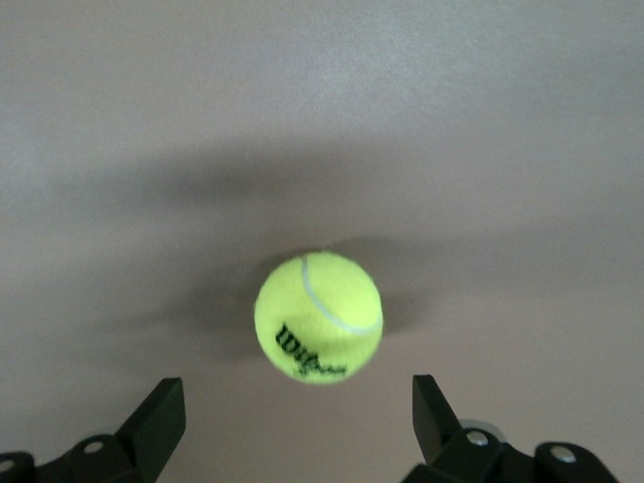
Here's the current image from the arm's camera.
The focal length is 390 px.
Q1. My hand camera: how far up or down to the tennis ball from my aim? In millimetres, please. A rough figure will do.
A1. 25 millimetres up.

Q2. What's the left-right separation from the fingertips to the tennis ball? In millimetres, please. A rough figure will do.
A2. 8 millimetres to the right.

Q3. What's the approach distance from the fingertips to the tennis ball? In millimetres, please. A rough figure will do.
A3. ~26 millimetres.

